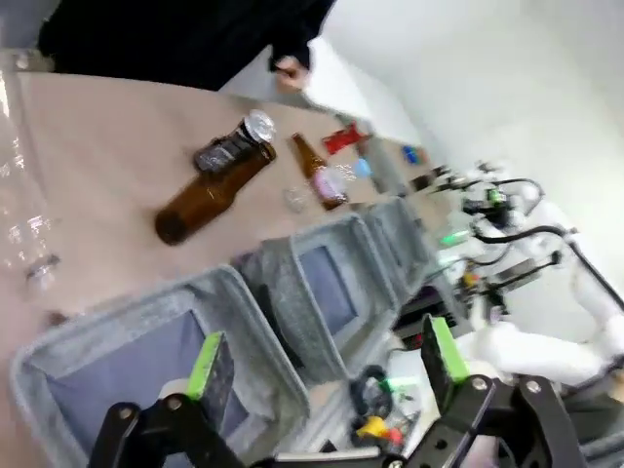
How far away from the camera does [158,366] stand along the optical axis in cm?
35.1

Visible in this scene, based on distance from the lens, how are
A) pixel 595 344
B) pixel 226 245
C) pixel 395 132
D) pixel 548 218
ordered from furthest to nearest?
pixel 395 132, pixel 548 218, pixel 595 344, pixel 226 245

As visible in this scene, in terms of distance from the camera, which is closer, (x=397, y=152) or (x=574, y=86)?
(x=397, y=152)

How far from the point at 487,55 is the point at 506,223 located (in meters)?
2.868

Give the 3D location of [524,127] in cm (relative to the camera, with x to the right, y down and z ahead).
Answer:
(201.2, -106.7, 283.2)

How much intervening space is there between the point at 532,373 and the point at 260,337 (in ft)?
2.308

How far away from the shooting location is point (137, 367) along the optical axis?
331mm

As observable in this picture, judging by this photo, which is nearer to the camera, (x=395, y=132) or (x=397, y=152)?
(x=397, y=152)

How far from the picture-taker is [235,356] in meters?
0.427

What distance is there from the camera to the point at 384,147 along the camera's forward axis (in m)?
1.892

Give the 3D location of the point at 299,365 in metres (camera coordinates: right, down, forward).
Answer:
(-0.018, 0.177, 0.479)

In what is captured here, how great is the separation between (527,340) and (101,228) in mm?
903

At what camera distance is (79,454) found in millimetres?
226

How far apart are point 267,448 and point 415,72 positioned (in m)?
3.624

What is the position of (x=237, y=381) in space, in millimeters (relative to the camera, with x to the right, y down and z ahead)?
(-95, 180, 417)

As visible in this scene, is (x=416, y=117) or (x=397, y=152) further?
(x=416, y=117)

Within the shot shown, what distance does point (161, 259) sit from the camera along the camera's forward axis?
0.419m

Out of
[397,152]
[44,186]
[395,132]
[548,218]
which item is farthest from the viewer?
[395,132]

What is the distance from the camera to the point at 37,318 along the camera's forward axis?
0.266m

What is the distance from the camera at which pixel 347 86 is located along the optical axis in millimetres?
1484

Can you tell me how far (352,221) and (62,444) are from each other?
60.0 cm

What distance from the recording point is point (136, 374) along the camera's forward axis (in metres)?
0.327

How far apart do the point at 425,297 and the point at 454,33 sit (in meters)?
2.495
